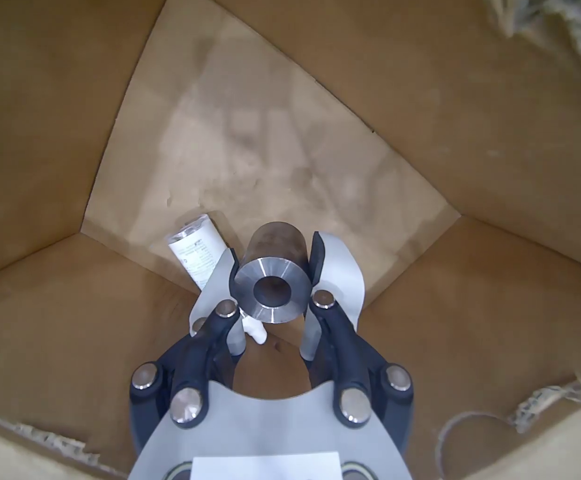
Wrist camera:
Looking at the white tube seen at (195, 255) and the cardboard box seen at (410, 110), what sits nearer the lens is the cardboard box.
The cardboard box seen at (410, 110) and the bored metal cylinder seen at (274, 286) sit about 11.9 cm from each other.
From where the picture was taken, the bored metal cylinder seen at (274, 286) is about 10.9 cm away.
The range from the camera to the spot at (103, 360) is 14.0 cm.
The z-distance from the camera to the spot at (228, 213) is 20.4 cm.
From the viewpoint of this photo, the spot at (493, 416) is 12.4 cm away.
